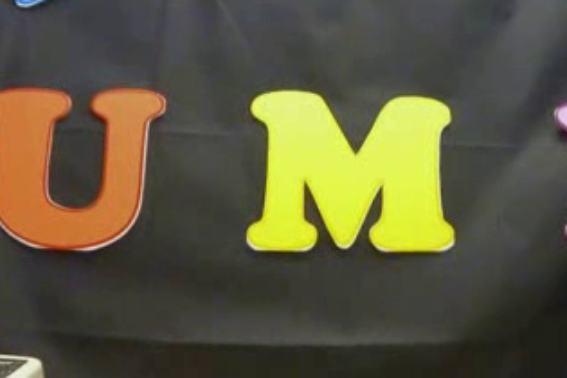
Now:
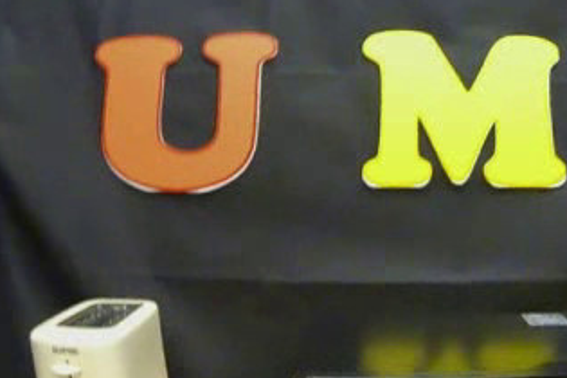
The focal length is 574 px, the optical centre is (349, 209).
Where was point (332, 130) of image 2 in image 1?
[217, 191]
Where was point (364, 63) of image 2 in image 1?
[252, 124]
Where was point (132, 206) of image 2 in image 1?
[19, 261]
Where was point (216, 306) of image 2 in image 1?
[100, 364]
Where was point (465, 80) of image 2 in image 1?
[353, 142]
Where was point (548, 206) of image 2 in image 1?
[434, 269]
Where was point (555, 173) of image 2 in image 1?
[442, 237]
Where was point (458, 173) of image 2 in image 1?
[343, 237]
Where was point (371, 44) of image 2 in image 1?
[260, 103]
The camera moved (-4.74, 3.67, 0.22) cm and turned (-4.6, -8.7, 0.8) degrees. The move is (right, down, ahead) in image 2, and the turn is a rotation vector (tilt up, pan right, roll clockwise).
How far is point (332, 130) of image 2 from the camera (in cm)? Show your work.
Same point in image 1: (217, 191)
Lens distortion: too large to triangulate
Depth by eye ≈ 87.5 cm
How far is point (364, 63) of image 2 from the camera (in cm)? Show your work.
Same point in image 1: (252, 124)
Lens distortion: too large to triangulate
Depth by eye ≈ 88.2 cm
